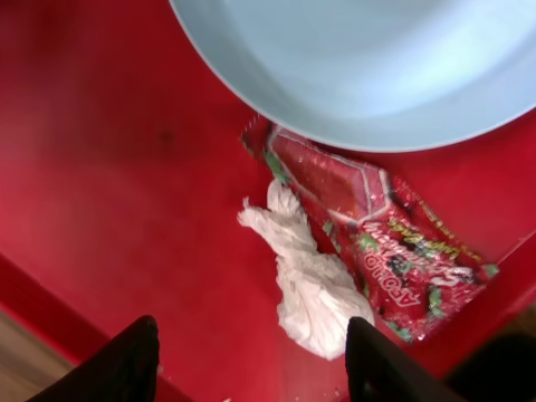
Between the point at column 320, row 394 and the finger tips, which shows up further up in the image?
the finger tips

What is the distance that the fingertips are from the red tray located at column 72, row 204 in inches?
5.1

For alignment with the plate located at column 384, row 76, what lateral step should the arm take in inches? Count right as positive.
2.3

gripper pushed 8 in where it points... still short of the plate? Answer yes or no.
no

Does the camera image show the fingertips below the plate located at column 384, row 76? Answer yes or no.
yes

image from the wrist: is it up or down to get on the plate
up

